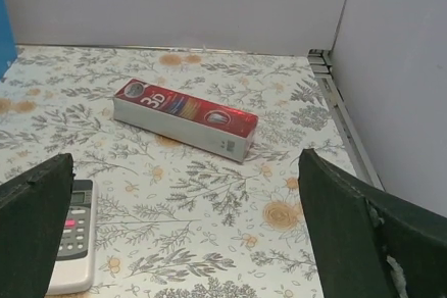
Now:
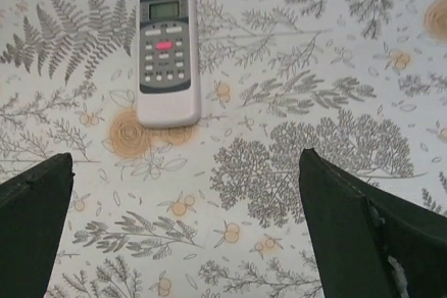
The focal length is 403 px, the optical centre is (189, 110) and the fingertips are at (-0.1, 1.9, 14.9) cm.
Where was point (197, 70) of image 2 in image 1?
[93, 245]
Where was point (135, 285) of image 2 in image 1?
out of view
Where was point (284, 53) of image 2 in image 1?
[165, 235]
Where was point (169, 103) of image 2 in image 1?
[67, 269]
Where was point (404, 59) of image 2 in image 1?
[253, 240]
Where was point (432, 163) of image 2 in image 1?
out of view
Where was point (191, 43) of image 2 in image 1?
[91, 222]
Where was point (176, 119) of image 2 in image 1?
[70, 283]
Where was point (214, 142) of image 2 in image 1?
out of view
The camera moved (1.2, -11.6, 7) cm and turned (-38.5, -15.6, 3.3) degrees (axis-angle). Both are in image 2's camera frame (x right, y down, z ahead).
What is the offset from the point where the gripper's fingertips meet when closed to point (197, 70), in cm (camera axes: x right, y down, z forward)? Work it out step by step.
In image 1: (93, 245)
Lens distortion: small
Without the rotation = (93, 245) rotated by (38.5, 15.6, -3.3) degrees = (208, -36)
Disparity in y = -36 - 70 = -106 px
Pixels from centre = -36 - 110 = -146 px
Depth = (focal length · move down - pixels from centre · move ahead) / disparity = (403 · (-11.6) - (-146) · 7) / (-106) = (-4674.8 - (-1022)) / (-106) = -3652.8 / (-106) = 34.5 cm
Right of the camera = (x - centre x) · depth / focal length = (197 - 189) · 34.5 / 403 = 0.7 cm
Down from the camera = (y - centre y) · depth / focal length = (70 - 110) · 34.5 / 403 = -3.4 cm
Offset = (right, down, depth) - fingertips = (0.7, -3.4, 34.5) - (-0.1, 1.9, 14.9) = (0.8, -5.3, 19.6) cm
Between the fingers? no
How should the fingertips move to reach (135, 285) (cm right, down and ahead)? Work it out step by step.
In image 1: out of view, so can't triangulate
Depth ≈ 32.4 cm
Right of the camera = (x - centre x) · depth / focal length = (135 - 189) · 32.4 / 403 = -4.3 cm
Down from the camera = (y - centre y) · depth / focal length = (285 - 110) · 32.4 / 403 = 14.1 cm
Offset = (right, down, depth) - fingertips = (-4.3, 14.1, 32.4) - (-0.1, 1.9, 14.9) = (-4.2, 12.2, 17.5) cm
Between the fingers? no
